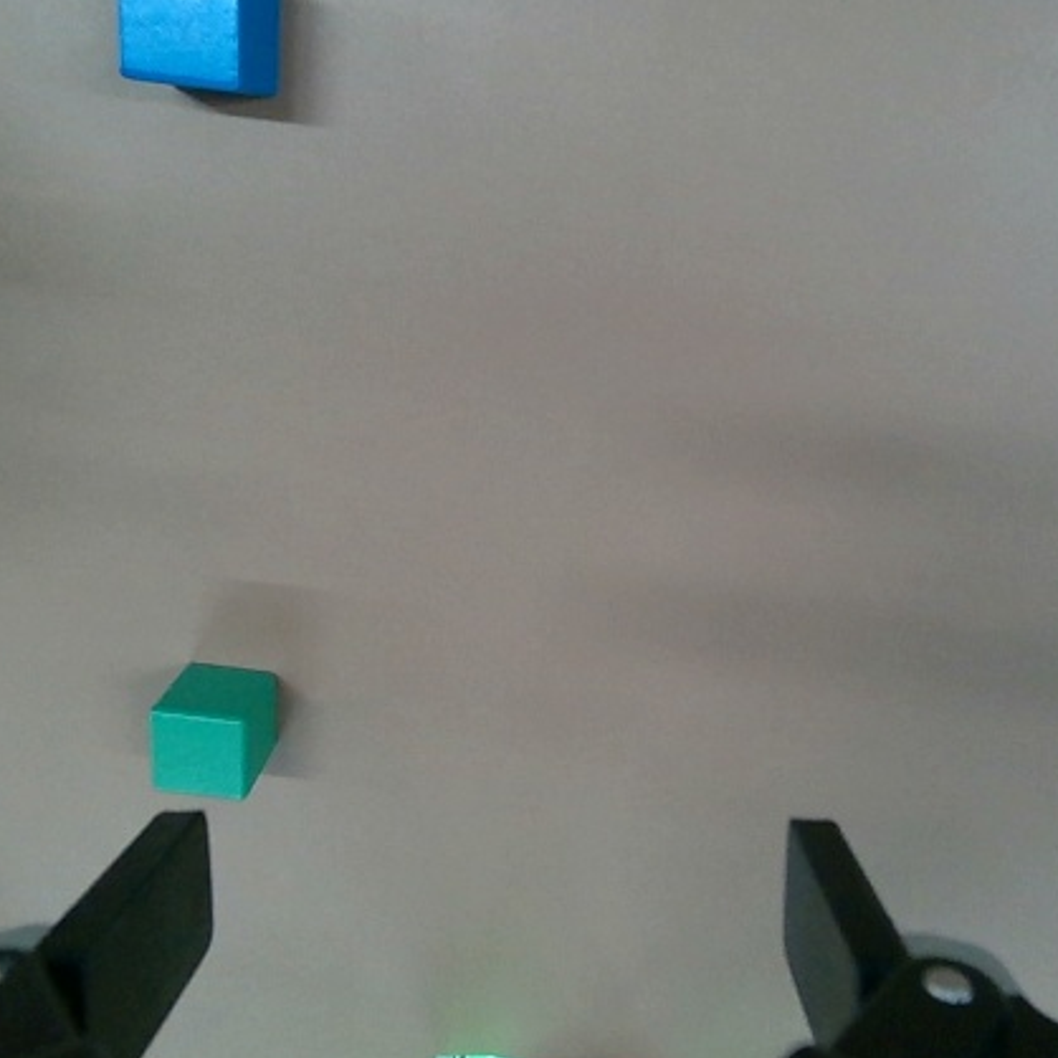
(1) The blue block at (198, 13) should sit in the middle of the final image. Trimming is not allowed, only adding canvas: which side, left or right?
Solution: left
(2) To put the green cube at (216, 715) at the image centre by turning the camera, should the camera turn right or left?
Solution: left
(3) Suppose the photo is turned upside down. Does the blue block at (198, 13) end up nearer the bottom than the green cube at (216, 715)?
Solution: yes
